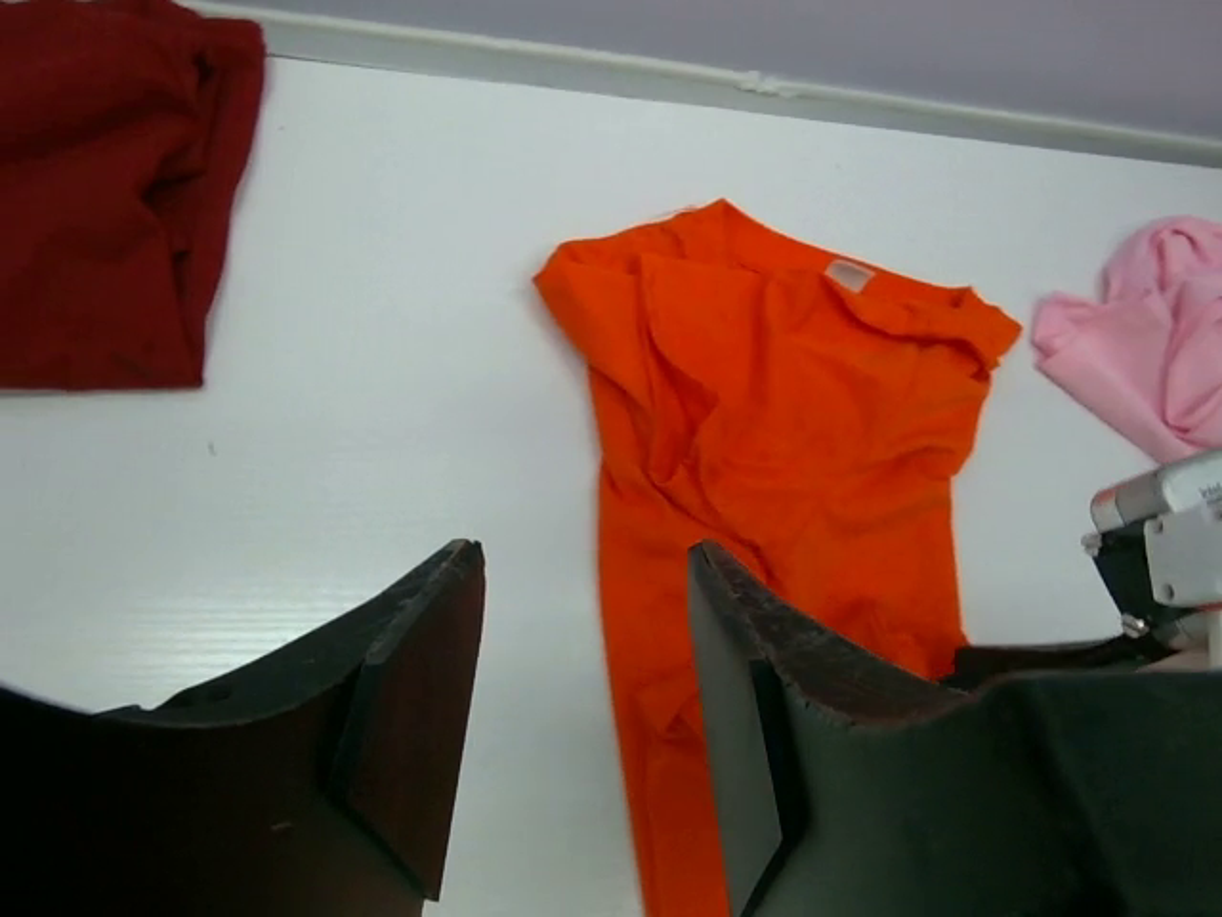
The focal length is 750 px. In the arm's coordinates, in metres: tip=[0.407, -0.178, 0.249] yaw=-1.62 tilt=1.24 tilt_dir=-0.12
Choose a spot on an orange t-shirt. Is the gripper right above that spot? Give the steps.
Orange t-shirt: at (791, 390)
Where the gripper would land: (505, 660)
Error right in the picture ≈ 0.153 m
Error up in the picture ≈ 0.149 m
Picture right, in the arm's axes = (cos(yaw), sin(yaw)) = (cos(-1.62), sin(-1.62)) = (-0.049, -0.999)
Picture up, in the arm's axes = (-sin(yaw), cos(yaw)) = (0.999, -0.049)
Move = error right * picture right + error up * picture up = 0.153 * (-0.049, -0.999) + 0.149 * (0.999, -0.049) = (0.141, -0.160) m
New position = tip + move = (0.407, -0.178) + (0.141, -0.160) = (0.548, -0.338) m
Length of the move = sqrt(0.141^2 + (-0.160)^2) = 0.213 m
Lined up (within 0.02 m)? 0.213 >= 0.02, so no
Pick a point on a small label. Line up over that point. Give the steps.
Small label: at (850, 276)
Where the gripper would land: (505, 660)
Error right in the picture ≈ 0.194 m
Error up in the picture ≈ 0.224 m
Picture right, in the arm's axes = (cos(yaw), sin(yaw)) = (cos(-1.62), sin(-1.62)) = (-0.049, -0.999)
Picture up, in the arm's axes = (-sin(yaw), cos(yaw)) = (0.999, -0.049)
Move = error right * picture right + error up * picture up = 0.194 * (-0.049, -0.999) + 0.224 * (0.999, -0.049) = (0.214, -0.205) m
New position = tip + move = (0.407, -0.178) + (0.214, -0.205) = (0.621, -0.383) m
Length of the move = sqrt(0.214^2 + (-0.205)^2) = 0.296 m
Lined up before moving (within 0.02 m)? 0.296 >= 0.02, so no
